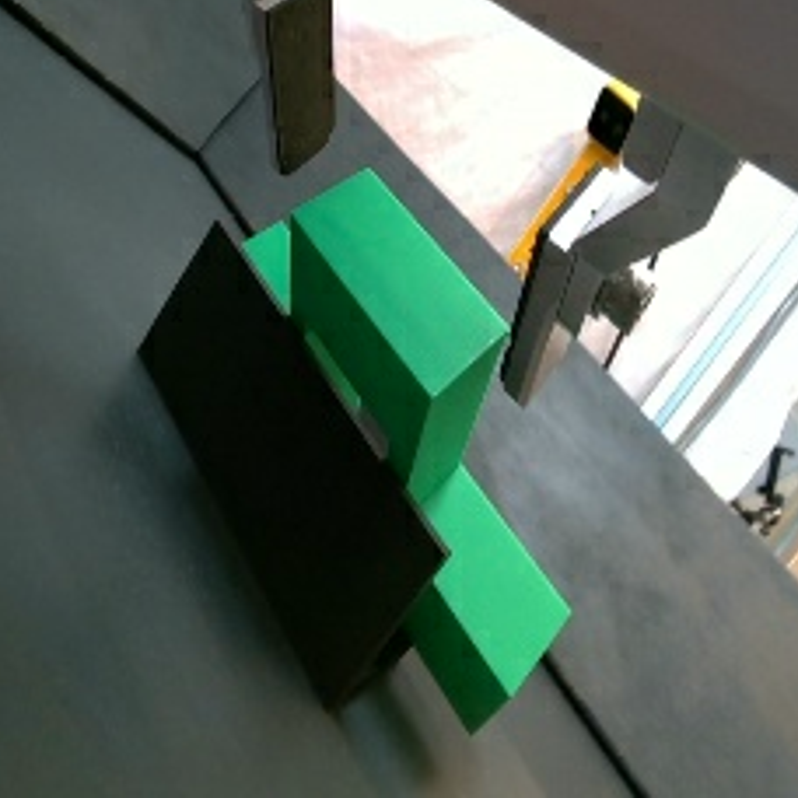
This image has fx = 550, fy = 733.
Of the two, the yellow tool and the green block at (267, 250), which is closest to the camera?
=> the green block
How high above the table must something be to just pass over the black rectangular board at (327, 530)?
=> 4.6 centimetres
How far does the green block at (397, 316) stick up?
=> 9.1 centimetres
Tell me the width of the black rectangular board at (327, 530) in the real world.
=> 5.0 centimetres
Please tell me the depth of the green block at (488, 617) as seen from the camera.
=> 16.7 centimetres
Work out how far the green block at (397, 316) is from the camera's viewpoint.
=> 14.6 centimetres
